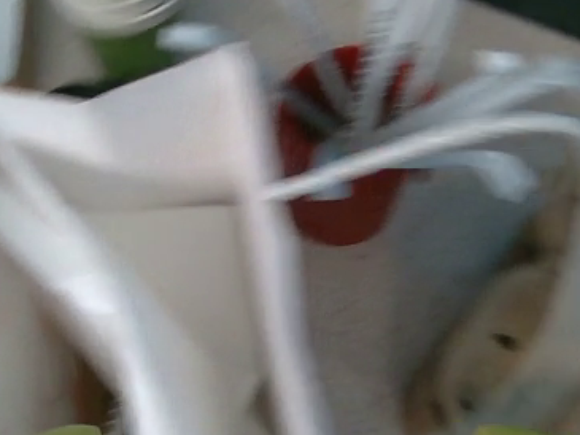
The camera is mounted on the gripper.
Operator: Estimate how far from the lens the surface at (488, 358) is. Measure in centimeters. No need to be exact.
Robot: 35 centimeters
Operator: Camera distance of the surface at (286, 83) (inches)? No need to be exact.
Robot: 16 inches
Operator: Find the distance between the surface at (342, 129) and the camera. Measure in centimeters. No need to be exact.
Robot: 43 centimeters
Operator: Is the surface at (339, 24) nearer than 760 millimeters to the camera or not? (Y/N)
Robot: Y
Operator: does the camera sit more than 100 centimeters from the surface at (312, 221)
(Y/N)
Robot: N
